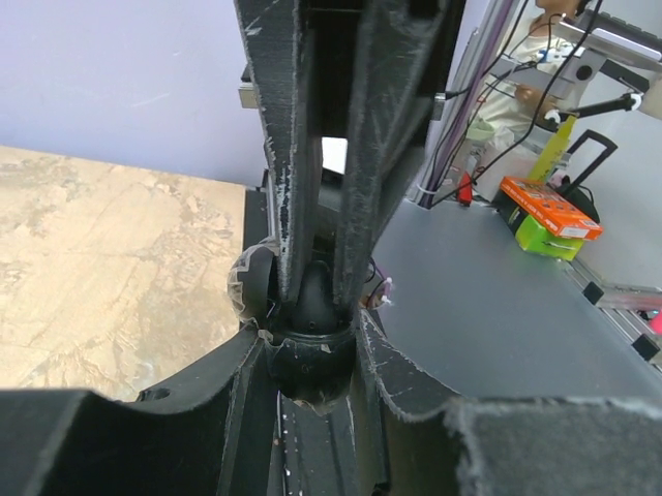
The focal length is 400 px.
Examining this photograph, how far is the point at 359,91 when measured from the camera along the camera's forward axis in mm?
100

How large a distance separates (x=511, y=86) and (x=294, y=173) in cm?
75.4

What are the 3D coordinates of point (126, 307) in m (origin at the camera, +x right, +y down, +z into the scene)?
(-0.212, 0.057, 0.403)

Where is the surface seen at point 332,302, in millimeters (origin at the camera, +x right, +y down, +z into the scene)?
(-1, 15, 115)

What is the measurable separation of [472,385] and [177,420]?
1.436 ft

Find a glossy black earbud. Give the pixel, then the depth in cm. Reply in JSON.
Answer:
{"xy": [313, 295], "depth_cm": 11.3}

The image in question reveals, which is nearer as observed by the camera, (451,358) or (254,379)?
(254,379)

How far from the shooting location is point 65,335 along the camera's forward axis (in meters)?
0.359

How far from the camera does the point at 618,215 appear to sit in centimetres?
214.2

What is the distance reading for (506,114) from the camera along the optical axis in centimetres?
76.7

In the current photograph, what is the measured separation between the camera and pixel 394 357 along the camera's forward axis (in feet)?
0.315

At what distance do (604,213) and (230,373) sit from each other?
2.618 metres

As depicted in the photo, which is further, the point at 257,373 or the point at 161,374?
the point at 161,374

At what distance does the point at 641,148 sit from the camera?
209.0 cm

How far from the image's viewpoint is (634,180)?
6.862ft

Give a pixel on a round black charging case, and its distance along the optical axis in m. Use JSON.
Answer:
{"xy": [308, 364], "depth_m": 0.106}

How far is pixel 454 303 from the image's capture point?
54.6cm

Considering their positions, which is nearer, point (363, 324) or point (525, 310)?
point (363, 324)

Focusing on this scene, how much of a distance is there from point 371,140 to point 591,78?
29.16 inches
